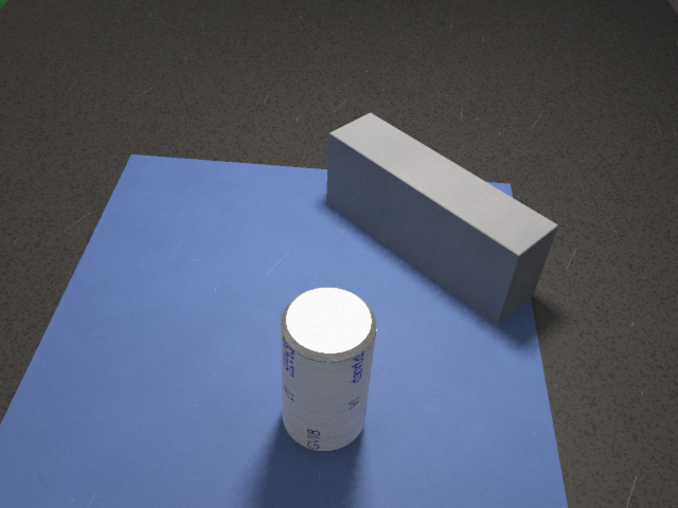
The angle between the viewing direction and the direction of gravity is 46°.
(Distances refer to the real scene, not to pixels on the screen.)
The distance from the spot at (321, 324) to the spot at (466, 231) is 20 centimetres.
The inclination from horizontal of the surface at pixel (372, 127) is 0°.
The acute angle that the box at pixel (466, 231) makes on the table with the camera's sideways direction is 47°.
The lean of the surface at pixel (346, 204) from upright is 0°.
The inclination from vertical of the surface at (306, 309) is 90°.
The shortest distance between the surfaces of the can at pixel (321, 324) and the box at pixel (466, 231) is 15 centimetres.
